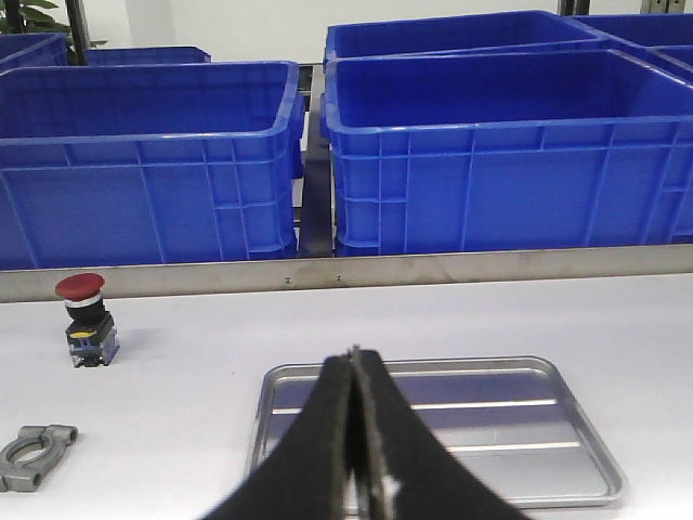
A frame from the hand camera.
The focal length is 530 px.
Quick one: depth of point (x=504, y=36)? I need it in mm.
Looks like 1041 mm.

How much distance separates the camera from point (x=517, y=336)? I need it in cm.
Roughly 49.0 cm.

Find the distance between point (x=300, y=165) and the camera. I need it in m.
Roughly 0.783 m from the viewpoint.

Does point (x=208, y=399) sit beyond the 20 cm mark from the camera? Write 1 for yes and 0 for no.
1

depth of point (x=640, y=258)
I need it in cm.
Its depth is about 58.5 cm.

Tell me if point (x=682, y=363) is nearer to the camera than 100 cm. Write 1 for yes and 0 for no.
1

